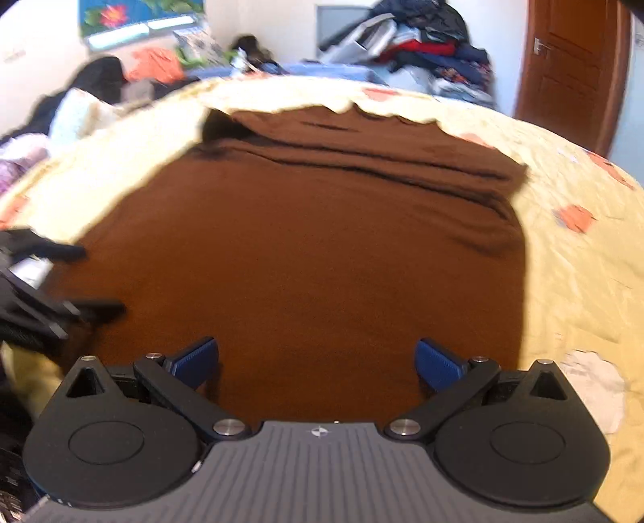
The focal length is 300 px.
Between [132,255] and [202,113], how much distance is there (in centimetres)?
42.5

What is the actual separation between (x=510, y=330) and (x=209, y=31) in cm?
308.4

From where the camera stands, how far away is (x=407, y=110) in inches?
19.53

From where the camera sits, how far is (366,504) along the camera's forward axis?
3.7 cm

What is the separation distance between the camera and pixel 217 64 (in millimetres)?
2087

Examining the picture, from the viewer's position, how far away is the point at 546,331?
15.3 centimetres

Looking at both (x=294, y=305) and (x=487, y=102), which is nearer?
(x=294, y=305)

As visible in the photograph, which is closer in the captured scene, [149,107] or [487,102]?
[149,107]

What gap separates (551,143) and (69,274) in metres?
0.79

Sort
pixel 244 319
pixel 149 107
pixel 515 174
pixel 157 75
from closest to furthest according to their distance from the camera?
pixel 244 319
pixel 515 174
pixel 149 107
pixel 157 75

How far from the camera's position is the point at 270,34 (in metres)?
2.32

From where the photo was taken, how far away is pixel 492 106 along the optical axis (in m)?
1.64

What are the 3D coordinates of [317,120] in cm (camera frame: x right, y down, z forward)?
(-0.6, -24.4, 44.0)

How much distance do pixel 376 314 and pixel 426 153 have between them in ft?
0.84

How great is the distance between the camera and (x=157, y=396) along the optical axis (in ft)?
0.22

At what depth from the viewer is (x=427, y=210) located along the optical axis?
0.832ft

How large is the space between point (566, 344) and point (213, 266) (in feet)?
0.84

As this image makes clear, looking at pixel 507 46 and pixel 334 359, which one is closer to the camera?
pixel 334 359

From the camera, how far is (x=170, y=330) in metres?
0.18

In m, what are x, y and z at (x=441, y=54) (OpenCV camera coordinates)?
(0.805, -1.454, 1.497)

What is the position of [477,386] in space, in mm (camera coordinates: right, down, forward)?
(43, 32, 70)

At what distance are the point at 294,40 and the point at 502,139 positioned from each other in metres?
2.83

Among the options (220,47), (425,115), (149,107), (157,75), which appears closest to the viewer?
(425,115)
